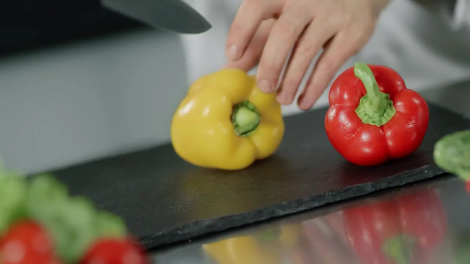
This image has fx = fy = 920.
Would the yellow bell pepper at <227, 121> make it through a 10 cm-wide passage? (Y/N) Y
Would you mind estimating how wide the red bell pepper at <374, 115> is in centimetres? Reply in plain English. I'd put it at 8.1 cm.
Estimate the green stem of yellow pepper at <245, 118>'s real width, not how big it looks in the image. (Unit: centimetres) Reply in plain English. Around 2.3 cm across.
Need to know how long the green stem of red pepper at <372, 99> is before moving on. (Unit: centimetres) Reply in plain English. It's about 5.0 cm long.
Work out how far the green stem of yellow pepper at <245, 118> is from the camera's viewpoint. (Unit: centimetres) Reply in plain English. I'd say 75.6 cm.
